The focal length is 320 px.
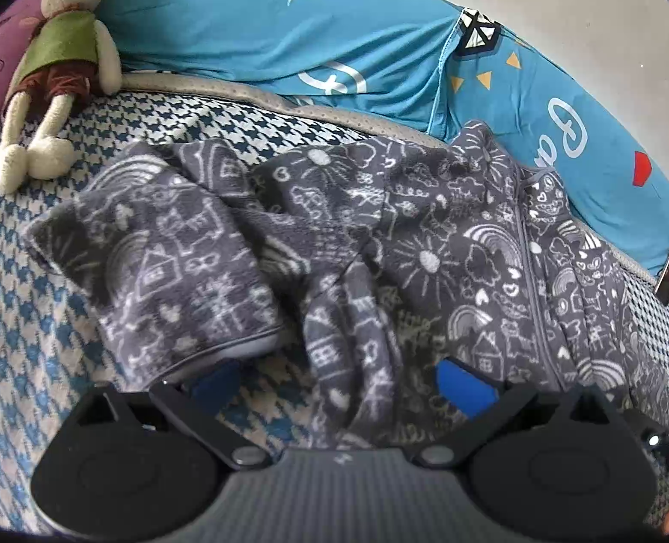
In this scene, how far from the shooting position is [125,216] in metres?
0.146

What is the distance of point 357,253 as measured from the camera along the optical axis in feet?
0.579

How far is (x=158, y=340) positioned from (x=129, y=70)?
13.72 inches

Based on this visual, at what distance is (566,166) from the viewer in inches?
11.90

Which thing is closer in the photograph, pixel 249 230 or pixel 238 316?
pixel 238 316

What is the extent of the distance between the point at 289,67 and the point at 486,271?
274 millimetres

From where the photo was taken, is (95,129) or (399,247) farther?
(95,129)

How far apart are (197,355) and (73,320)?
9.3 centimetres

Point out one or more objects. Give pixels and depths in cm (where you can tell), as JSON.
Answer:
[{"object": "stuffed rabbit", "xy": [57, 78]}, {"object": "long blue printed pillow", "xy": [378, 48], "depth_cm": 26.2}, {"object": "grey fleece garment", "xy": [378, 257], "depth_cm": 18.3}, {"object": "houndstooth bed cover", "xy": [45, 317]}]

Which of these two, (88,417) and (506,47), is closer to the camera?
(88,417)

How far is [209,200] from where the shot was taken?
160mm

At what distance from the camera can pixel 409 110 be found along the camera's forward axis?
0.300 metres

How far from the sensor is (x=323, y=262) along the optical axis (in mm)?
168

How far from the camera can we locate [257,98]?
11.14 inches

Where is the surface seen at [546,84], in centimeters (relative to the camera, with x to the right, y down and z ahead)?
(23.6, -21.5, 25.4)

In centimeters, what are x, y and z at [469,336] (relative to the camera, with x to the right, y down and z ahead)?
(8.8, 4.2, 19.3)

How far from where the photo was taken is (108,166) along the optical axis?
0.555 feet

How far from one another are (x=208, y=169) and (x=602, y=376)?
337mm
